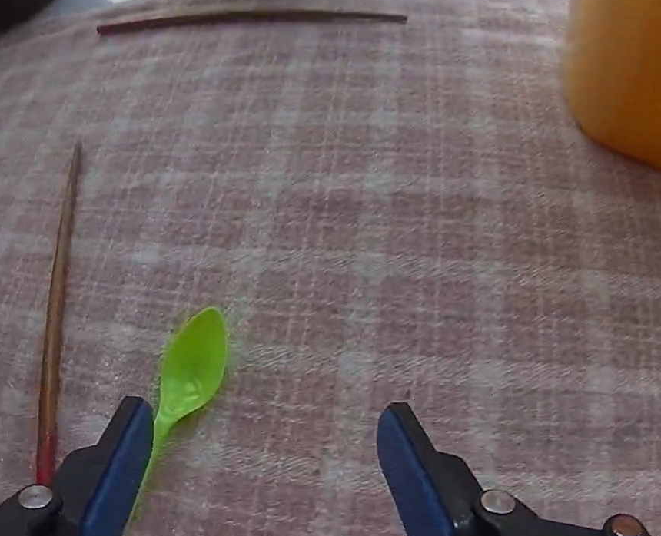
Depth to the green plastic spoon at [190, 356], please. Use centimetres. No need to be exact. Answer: Roughly 17 cm.
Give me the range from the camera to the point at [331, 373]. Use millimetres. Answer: 167 mm.
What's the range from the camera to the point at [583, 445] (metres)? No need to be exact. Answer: It's about 0.14 m away.
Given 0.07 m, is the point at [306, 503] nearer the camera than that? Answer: no
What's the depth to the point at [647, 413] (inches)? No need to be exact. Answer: 6 in.
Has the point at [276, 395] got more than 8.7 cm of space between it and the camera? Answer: yes
